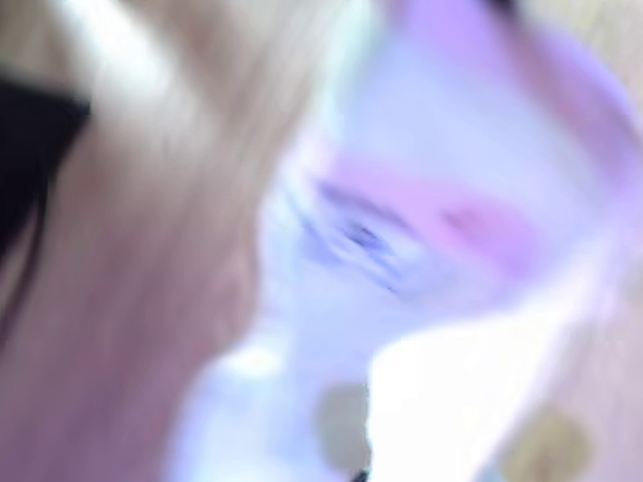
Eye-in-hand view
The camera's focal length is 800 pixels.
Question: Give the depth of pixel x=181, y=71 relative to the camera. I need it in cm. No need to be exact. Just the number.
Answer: 53

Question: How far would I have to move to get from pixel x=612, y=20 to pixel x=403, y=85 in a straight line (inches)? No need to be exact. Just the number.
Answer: 14

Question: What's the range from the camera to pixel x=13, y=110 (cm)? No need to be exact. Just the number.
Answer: 55

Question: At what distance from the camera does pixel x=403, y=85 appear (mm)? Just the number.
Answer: 132

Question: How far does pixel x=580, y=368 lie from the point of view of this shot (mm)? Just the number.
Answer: 356

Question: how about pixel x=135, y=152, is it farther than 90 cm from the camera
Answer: no

